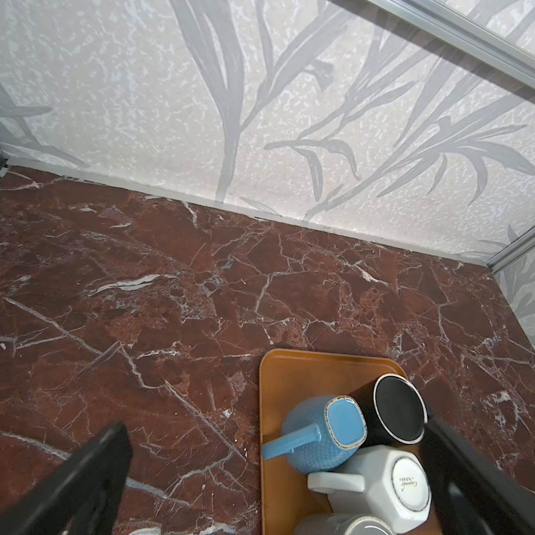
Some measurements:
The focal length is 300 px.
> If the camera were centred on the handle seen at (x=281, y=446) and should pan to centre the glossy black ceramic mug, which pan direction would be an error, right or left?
Left
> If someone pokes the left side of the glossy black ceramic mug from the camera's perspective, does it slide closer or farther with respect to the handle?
Farther
